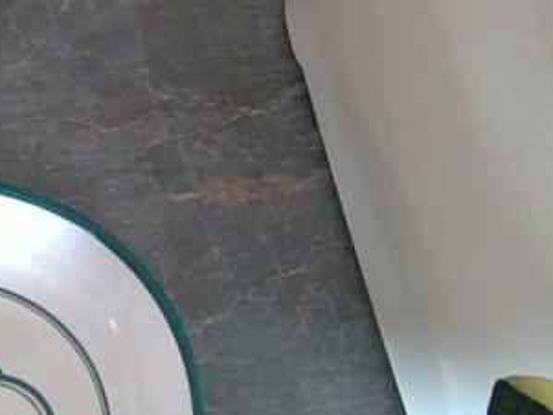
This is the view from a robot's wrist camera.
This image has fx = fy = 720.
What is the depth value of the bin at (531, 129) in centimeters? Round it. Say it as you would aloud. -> twenty centimetres
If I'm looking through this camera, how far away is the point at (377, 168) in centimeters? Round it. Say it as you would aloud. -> twenty-seven centimetres
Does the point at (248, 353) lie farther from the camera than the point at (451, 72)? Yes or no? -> yes
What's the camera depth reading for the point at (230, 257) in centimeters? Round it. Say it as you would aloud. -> twenty-eight centimetres
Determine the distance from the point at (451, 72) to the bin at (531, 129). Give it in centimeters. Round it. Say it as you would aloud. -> three centimetres
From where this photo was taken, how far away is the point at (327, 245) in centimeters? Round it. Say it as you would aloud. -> thirty centimetres
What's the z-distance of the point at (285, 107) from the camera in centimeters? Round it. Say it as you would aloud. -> twenty-nine centimetres
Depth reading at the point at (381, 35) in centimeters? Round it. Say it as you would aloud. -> twenty-four centimetres
